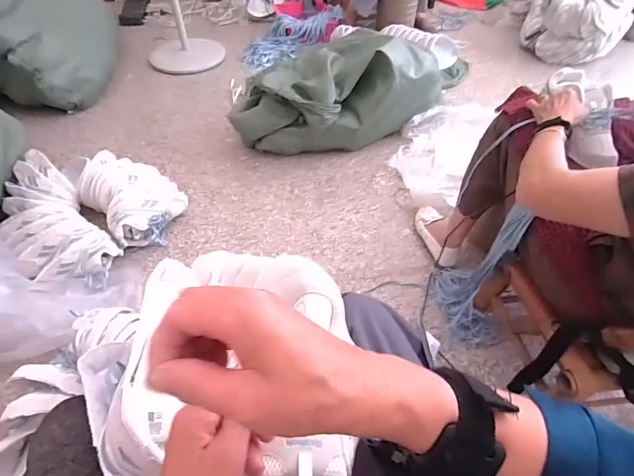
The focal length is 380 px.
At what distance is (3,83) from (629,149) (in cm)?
199.9

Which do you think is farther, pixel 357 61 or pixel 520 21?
pixel 520 21

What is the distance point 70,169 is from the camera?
130.1cm

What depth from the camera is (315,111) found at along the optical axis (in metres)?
1.222

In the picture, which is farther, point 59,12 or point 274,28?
point 274,28

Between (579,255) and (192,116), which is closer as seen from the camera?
(579,255)

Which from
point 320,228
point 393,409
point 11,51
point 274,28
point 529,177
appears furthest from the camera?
point 274,28

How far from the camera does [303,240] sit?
46.44 inches

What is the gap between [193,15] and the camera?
2.310 m

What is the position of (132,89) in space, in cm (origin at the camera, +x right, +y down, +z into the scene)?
(-84.9, -68.3, 174.9)

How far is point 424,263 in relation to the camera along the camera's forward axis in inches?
43.73

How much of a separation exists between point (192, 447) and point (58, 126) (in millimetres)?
1672

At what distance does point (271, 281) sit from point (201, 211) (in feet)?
2.860

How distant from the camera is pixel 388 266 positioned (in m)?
1.109

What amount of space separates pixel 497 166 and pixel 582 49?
5.257 ft

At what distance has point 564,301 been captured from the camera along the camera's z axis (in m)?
0.696

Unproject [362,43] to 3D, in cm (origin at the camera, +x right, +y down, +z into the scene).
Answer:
(16.3, -69.0, 135.1)

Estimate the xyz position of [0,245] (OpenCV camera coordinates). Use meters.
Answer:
(-0.780, 0.019, 0.936)

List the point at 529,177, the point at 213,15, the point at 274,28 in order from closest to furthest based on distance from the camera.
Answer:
the point at 529,177
the point at 274,28
the point at 213,15

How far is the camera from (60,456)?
372 mm

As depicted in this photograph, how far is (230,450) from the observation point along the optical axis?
25.8 cm

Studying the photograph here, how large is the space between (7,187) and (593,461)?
1401mm

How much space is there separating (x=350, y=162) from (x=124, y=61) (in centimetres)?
130.9
